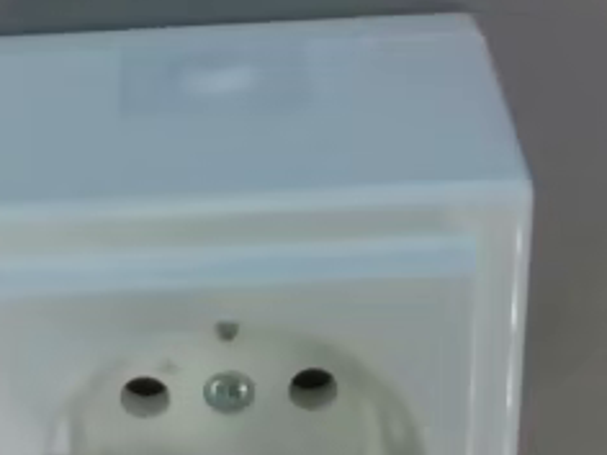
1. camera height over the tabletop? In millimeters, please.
The camera is at 180 millimeters.
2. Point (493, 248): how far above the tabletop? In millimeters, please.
Its height is 46 millimeters.
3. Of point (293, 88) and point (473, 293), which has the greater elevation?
Point (473, 293) is higher.
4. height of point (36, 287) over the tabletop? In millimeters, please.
Its height is 48 millimeters.
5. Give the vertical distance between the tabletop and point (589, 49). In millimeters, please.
It's 0 millimeters up.
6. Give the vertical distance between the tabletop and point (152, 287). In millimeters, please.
Its height is 48 millimeters.
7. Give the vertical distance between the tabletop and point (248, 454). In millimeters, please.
It's 33 millimeters up.
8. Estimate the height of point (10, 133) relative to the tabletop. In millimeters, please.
It's 28 millimeters up.
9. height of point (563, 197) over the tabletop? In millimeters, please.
Its height is 0 millimeters.
